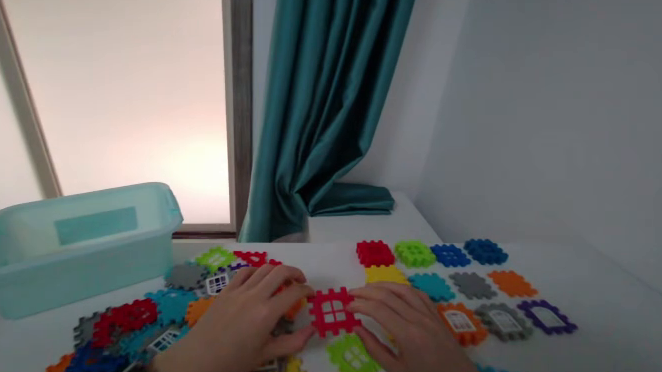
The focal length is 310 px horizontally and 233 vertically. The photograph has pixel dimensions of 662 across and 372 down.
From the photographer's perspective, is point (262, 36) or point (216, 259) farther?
point (262, 36)

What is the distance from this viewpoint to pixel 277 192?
1158 mm

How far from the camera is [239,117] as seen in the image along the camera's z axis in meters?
1.041

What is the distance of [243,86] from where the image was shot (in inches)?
37.36

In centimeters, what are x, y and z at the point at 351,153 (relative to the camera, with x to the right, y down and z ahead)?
(6.4, -14.0, 101.6)

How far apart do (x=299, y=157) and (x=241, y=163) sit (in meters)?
0.280

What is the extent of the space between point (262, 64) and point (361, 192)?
745 millimetres

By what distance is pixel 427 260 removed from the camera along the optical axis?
58.9 centimetres

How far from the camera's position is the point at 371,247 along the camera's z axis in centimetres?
59.9

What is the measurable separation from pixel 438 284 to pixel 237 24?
0.957 meters

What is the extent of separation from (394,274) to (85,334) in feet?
1.345

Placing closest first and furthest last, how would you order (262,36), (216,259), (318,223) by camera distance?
(216,259) < (262,36) < (318,223)

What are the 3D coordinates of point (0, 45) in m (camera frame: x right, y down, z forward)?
(-1.057, -0.571, 0.789)

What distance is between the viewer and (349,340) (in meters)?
0.472

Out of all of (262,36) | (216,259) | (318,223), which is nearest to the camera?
(216,259)

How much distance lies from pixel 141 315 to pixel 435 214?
1148mm

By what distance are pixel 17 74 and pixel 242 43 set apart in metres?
0.797

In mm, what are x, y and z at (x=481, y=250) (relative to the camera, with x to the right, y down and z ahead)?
(257, 138, 629)

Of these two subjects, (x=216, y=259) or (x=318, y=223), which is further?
(x=318, y=223)

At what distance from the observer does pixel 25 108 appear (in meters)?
0.976

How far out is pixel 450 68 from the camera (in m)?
1.009

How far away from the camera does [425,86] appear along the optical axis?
1.060m
